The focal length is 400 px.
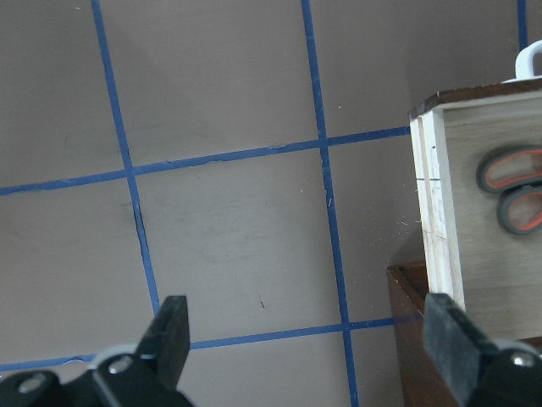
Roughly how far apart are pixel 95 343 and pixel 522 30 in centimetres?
64.7

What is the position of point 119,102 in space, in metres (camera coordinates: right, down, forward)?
(-0.189, -0.120, 0.472)

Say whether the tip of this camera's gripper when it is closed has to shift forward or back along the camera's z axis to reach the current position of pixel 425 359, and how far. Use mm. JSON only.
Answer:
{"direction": "forward", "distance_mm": 217}

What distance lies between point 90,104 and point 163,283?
0.236 metres

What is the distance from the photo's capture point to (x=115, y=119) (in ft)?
1.558

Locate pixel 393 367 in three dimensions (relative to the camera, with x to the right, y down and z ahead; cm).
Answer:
(15.0, 21.4, 51.4)

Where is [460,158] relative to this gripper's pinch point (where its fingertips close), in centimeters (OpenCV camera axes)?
(15.3, -7.8, 19.9)

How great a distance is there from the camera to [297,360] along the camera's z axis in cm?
51.6

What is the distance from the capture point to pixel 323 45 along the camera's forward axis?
0.455m

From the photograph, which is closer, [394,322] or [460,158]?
[460,158]

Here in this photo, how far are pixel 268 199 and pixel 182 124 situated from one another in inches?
5.37

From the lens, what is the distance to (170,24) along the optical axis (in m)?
0.456

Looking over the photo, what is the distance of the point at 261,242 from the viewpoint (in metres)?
0.493

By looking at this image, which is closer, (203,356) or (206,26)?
(206,26)

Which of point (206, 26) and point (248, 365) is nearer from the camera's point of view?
point (206, 26)

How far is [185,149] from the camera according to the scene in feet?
1.568

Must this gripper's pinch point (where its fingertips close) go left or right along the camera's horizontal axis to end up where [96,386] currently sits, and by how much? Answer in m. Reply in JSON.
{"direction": "left", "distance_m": 0.054}

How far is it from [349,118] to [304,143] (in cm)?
6.0

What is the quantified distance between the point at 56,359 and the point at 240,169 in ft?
1.169

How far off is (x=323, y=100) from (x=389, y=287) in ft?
0.790

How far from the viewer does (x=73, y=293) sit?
0.511 meters

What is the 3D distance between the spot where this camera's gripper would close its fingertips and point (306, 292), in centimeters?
35.1

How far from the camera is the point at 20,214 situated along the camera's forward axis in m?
0.496

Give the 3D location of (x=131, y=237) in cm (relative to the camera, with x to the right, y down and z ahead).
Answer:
(-18.4, 4.4, 49.7)

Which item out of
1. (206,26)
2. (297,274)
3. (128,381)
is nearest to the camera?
(128,381)

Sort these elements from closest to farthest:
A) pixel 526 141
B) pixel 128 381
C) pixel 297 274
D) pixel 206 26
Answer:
pixel 128 381 → pixel 526 141 → pixel 206 26 → pixel 297 274

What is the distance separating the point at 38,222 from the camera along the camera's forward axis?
49.7 cm
